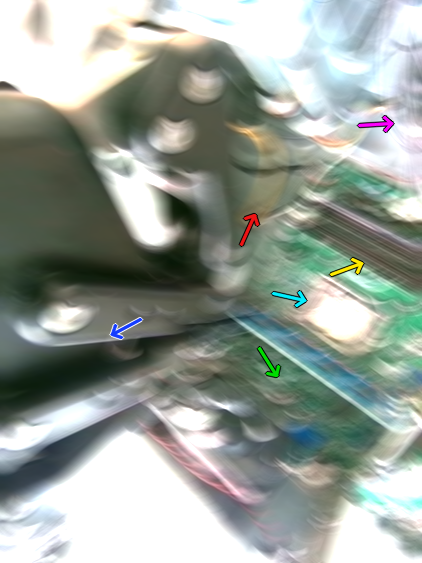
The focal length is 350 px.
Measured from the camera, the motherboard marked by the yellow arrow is 306 millimeters away.
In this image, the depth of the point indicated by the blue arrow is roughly 80 millimeters.
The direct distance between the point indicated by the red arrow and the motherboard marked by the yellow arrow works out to 107 millimeters.
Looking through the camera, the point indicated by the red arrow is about 339 millimeters away.
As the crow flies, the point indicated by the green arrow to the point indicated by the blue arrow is 290 millimeters.
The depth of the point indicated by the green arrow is 345 millimeters.
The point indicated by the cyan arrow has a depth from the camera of 327 millimeters.
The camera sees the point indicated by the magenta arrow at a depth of 307 millimeters.
